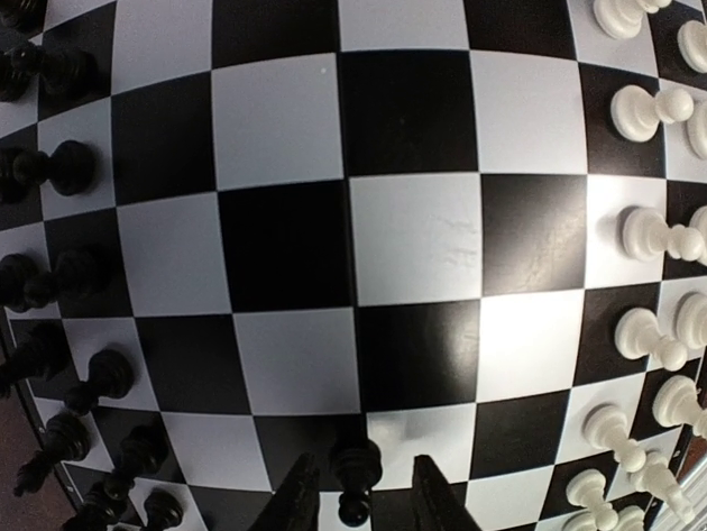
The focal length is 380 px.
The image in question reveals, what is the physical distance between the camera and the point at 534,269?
0.299ft

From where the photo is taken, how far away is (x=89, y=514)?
0.100 meters

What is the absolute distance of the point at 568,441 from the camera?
0.335ft

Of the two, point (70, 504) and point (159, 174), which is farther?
point (70, 504)

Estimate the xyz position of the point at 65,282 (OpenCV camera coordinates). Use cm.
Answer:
(-7.8, 0.4, 8.3)

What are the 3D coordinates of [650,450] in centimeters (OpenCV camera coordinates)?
(11.7, 7.2, 10.4)

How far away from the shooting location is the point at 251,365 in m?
0.098

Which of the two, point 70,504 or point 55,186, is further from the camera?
point 70,504

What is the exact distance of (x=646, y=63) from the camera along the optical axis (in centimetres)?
7.8

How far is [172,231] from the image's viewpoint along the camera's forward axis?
0.091 metres

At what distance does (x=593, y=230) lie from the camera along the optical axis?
0.089m

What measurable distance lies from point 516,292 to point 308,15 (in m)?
0.089

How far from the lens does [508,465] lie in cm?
10.4

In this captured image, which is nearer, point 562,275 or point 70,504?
point 562,275

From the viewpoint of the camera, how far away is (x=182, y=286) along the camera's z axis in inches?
3.70

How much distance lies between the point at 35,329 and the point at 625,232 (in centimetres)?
18.8

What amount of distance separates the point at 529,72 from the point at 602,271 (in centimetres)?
5.8

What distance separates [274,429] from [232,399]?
0.015m

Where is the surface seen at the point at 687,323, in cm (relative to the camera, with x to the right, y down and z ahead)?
(10.8, 1.8, 8.8)

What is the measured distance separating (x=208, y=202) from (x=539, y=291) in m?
0.089

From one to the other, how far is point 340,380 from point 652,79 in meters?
0.128
